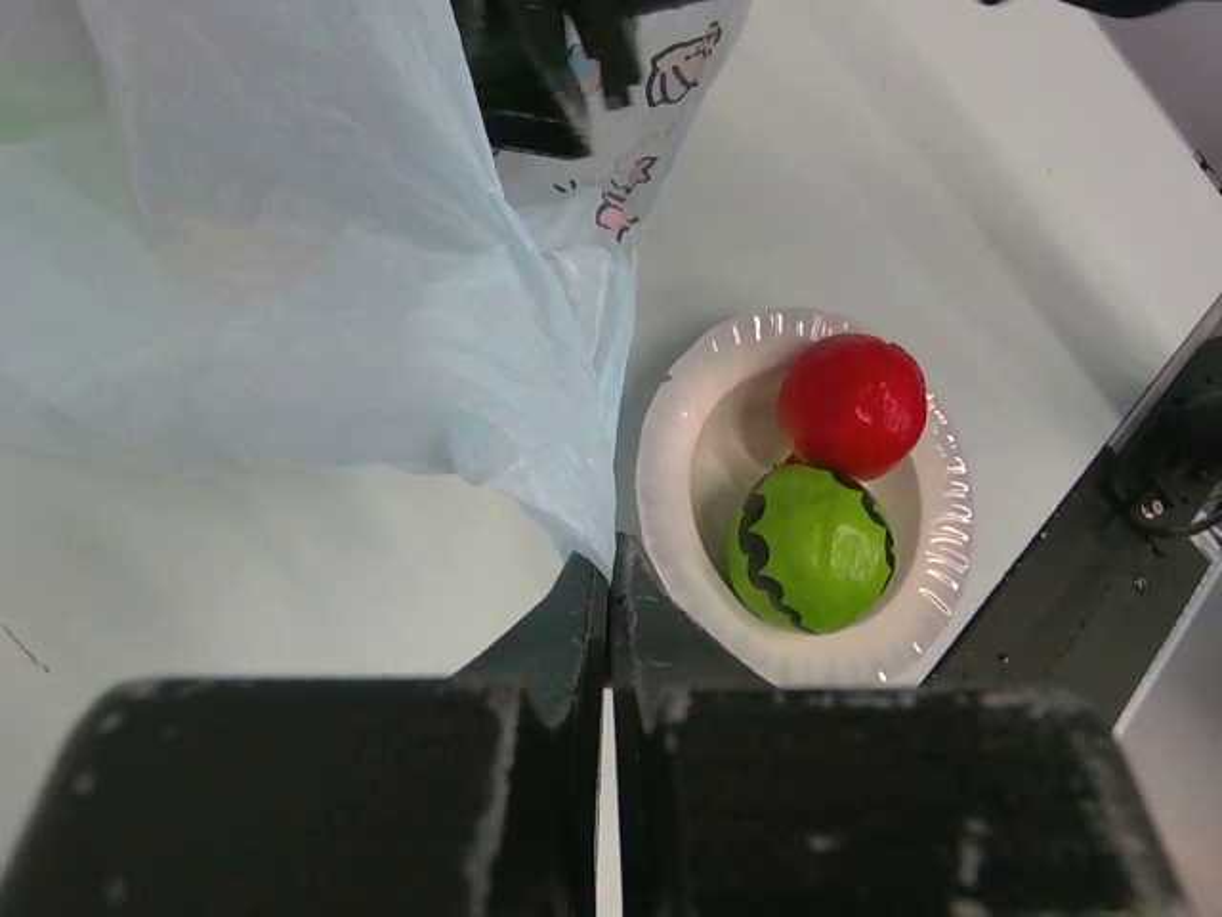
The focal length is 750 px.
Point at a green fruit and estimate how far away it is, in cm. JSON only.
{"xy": [808, 545], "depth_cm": 33.8}
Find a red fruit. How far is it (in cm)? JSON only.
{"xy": [850, 409], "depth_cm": 36.3}
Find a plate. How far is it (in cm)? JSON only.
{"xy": [711, 438], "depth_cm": 40.3}
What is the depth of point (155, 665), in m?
0.31
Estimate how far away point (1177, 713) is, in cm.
49.3
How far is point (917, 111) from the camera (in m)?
0.54
